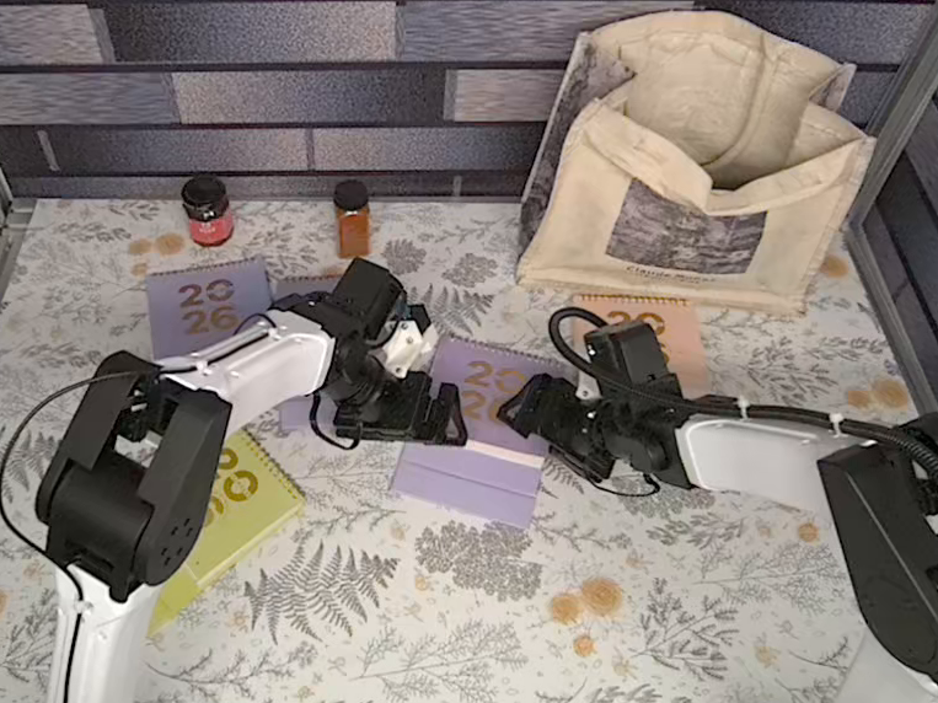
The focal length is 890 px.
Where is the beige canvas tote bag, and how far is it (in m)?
(714, 157), 1.122 m
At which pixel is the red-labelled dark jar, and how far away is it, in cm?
(208, 212), 113.0 cm
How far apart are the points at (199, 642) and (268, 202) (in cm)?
60.0
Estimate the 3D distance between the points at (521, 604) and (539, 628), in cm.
2.9
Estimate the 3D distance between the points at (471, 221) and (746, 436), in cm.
62.5
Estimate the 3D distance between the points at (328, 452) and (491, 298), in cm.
29.7
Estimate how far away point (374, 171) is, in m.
1.23
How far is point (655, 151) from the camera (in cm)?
95.6
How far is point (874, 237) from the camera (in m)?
1.25
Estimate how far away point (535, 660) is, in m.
0.85
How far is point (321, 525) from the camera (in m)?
0.94
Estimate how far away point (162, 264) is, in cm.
117.0
